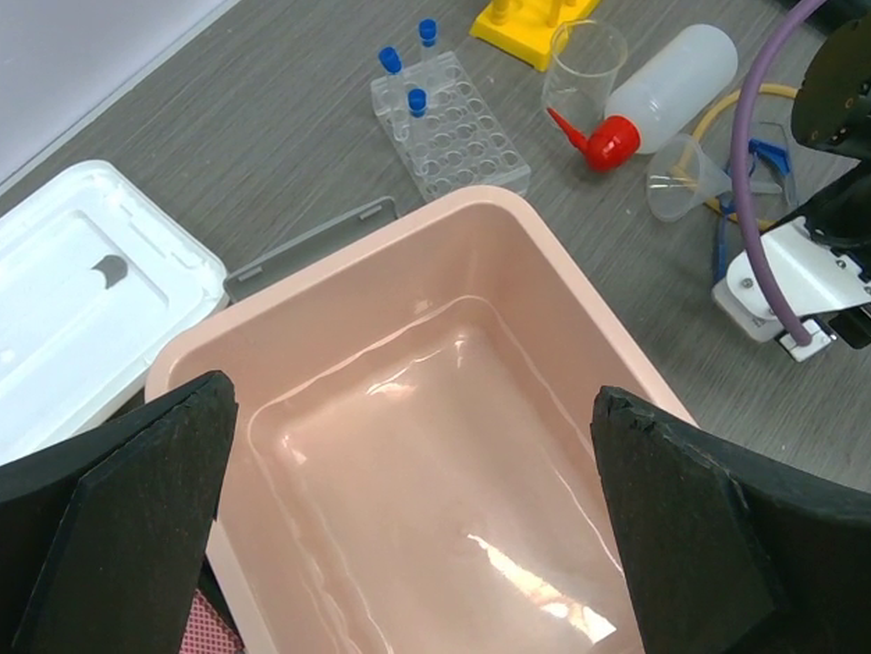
[request] If you listed the objects in the order a Hebrew reader scans a line, which comes first, the blue cap at x=388, y=59 or the squeeze bottle at x=676, y=84?
[reply] the squeeze bottle
[request] Sliding the blue cap at x=388, y=59 away from the squeeze bottle at x=676, y=84? Push it left or right, as the camera sees it?
[reply] left
